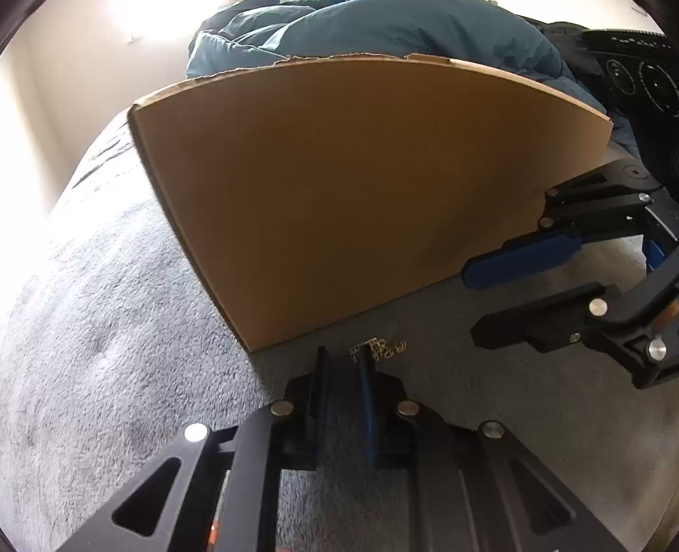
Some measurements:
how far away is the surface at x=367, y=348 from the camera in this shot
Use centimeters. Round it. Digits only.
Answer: 11
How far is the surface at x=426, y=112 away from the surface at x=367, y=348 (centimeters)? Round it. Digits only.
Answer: 9
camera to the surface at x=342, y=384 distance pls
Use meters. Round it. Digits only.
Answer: 0.11
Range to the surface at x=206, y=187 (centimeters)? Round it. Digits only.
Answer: 6
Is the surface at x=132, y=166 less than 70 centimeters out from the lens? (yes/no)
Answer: Yes.
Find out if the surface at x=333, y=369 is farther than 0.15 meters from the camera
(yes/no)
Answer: No.
